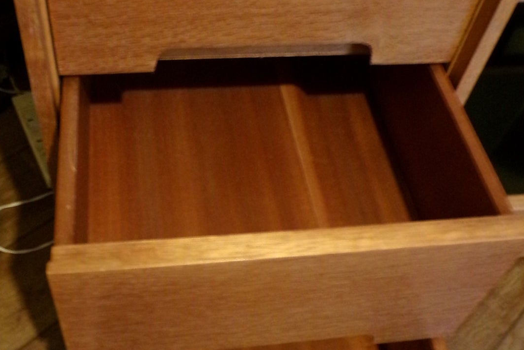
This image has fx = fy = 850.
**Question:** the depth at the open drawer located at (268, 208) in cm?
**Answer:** about 83.1 cm

